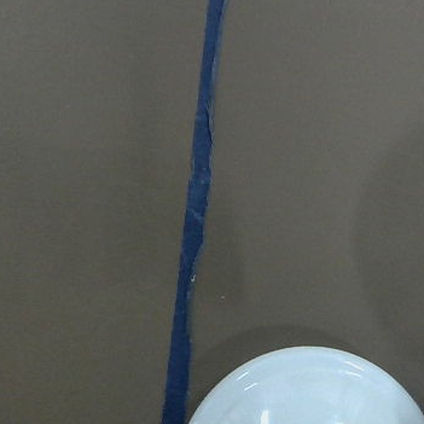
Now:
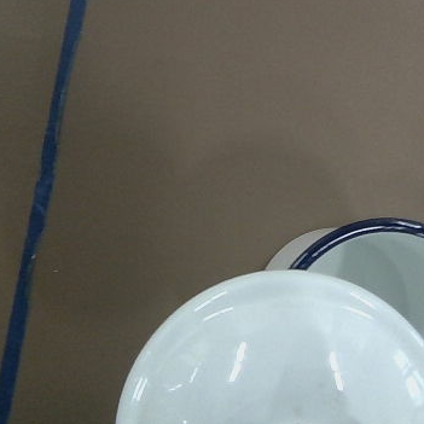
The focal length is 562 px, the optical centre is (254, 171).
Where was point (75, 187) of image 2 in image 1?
[238, 186]
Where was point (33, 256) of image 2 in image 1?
[191, 279]
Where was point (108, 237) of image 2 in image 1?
[285, 249]
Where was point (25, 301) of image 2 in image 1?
[186, 339]
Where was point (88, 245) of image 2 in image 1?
[261, 261]
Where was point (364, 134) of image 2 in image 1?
out of view
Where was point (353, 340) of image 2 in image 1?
out of view
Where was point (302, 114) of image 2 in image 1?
out of view
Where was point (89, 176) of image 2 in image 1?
[256, 171]
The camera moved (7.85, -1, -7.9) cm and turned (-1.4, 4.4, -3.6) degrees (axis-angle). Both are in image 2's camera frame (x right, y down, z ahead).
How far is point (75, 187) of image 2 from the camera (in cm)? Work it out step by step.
Same point in image 1: (238, 186)
Lens distortion: small
Without the rotation = (238, 186) rotated by (1.4, -4.4, 3.6) degrees = (194, 170)
Disparity in x = 194 − 75 = 119 px
Pixels from centre = 194 − 254 = -60 px
Depth = (focal length × move right − pixels from centre × move ahead) ÷ disparity = (562 × 7.85 − (-60) × (-7.9)) ÷ 119 = (4411.7 − 474) ÷ 119 = 3937.7 ÷ 119 = 33.1 cm
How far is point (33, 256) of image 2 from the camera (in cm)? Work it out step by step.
Same point in image 1: (191, 279)
Lens distortion: small
Without the rotation = (191, 279) rotated by (1.4, -4.4, 3.6) degrees = (141, 260)
Disparity in x = 141 − 33 = 108 px
Pixels from centre = 141 − 254 = -113 px
Depth = (focal length × move right − pixels from centre × move ahead) ÷ disparity = (562 × 7.85 − (-113) × (-7.9)) ÷ 108 = (4411.7 − 892.7) ÷ 108 = 3519 ÷ 108 = 32.6 cm
